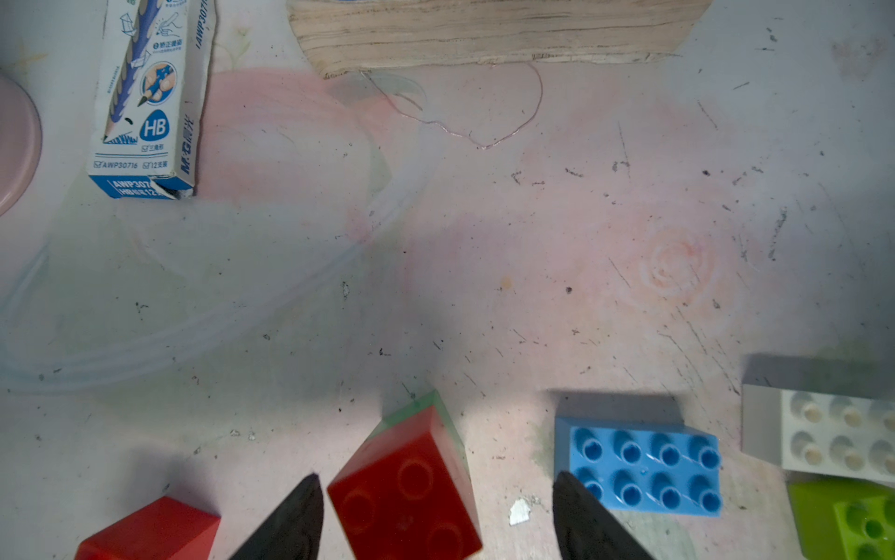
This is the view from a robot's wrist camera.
Input: The pencil box at [156, 33]: still ahead of the fingertips after they advance 100 mm in the direction they face? True or false?
Output: True
Input: how much up/down does the arm need to go, in the gripper's own frame, to face the pencil box at [156, 33] straight on
Measure in millimetres.
Output: 131 up
Input: What's the lateral misalignment of the pencil box at [156, 33] relative to the jaws? Measure in millimetres.
Output: 149 left
